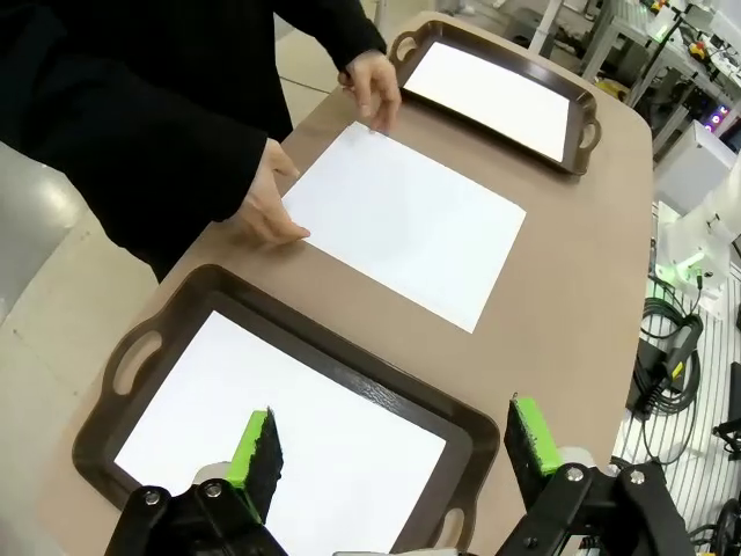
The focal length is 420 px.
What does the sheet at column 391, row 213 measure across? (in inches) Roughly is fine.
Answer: That'd be about 12 inches.
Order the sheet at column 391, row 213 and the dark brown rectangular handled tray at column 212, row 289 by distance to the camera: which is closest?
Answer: The dark brown rectangular handled tray sits closer.
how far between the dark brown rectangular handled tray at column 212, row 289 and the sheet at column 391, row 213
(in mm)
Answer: That's roughly 249 millimetres.
